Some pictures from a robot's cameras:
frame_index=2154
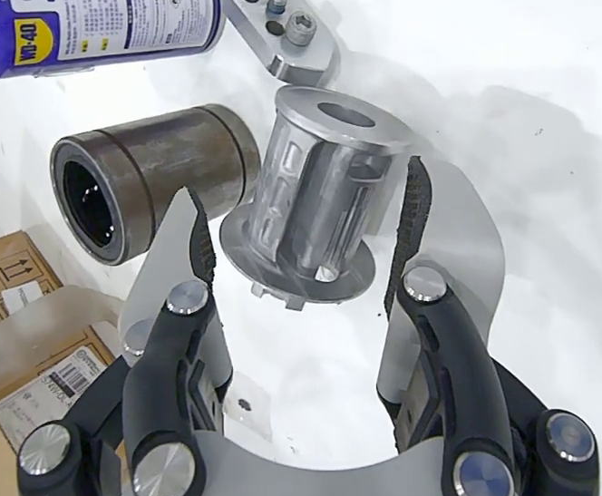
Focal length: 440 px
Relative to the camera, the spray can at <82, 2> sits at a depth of 13.1 centimeters.
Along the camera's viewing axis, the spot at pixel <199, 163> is 17.5 centimeters out.
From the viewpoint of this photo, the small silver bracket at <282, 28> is 13.8 centimeters away.
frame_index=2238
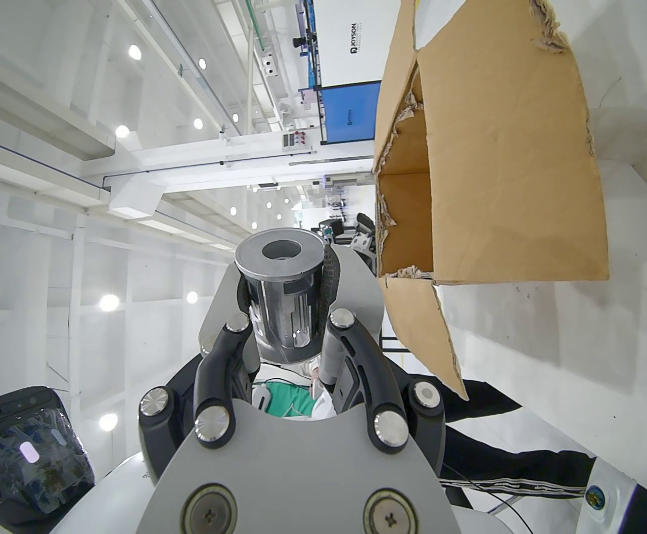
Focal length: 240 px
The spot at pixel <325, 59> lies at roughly 299.7 centimeters from the camera.
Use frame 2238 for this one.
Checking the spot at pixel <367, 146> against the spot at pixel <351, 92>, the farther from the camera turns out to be the spot at pixel <367, 146>.
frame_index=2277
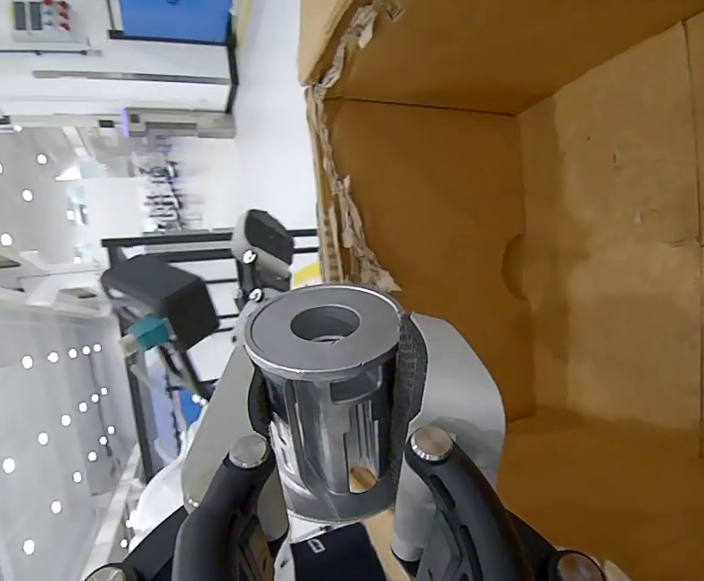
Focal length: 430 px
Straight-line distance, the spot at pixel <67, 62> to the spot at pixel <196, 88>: 111.7 centimeters.
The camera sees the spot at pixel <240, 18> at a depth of 404.2 centimeters.
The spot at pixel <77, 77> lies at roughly 425.3 centimeters from the camera.
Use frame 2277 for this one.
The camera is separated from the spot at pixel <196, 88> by 464.5 centimeters.
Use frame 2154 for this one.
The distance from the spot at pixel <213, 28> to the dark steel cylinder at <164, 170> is 6.3 centimeters.
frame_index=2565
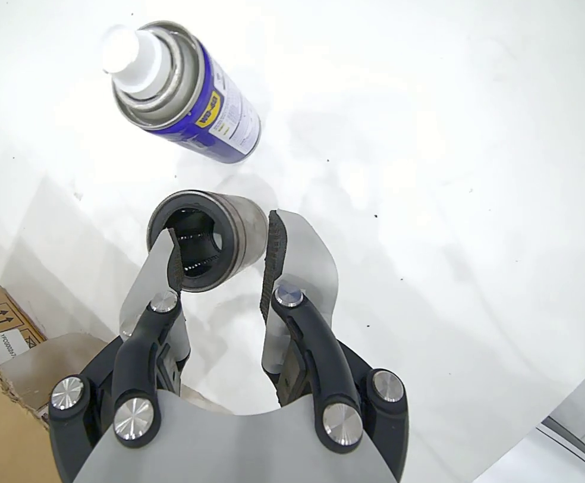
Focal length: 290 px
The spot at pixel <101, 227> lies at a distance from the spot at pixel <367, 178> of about 21.5 centimeters.
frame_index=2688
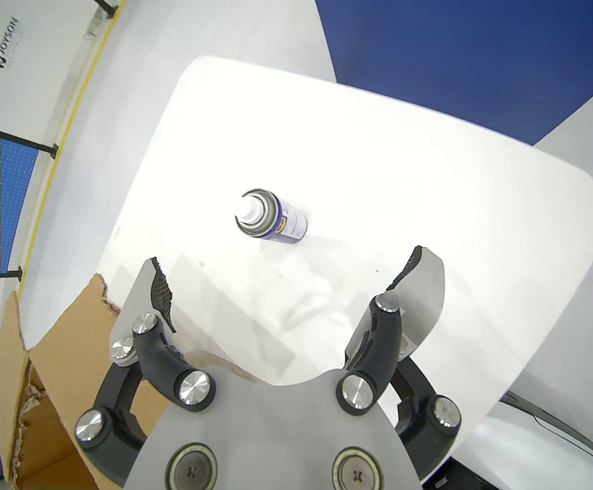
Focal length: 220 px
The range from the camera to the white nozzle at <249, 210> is 18.7 centimeters.
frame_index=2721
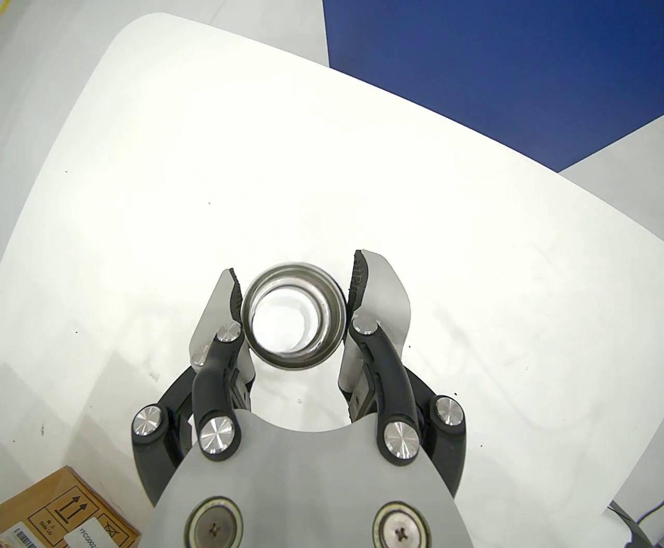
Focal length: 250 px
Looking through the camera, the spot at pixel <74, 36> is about 110.2 centimeters away.
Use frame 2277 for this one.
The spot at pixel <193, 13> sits 408.3 centimeters from the camera.
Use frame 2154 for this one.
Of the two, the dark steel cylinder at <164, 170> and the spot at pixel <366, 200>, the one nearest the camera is the spot at pixel <366, 200>.
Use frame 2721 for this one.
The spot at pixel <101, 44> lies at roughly 107.1 centimeters from the camera.
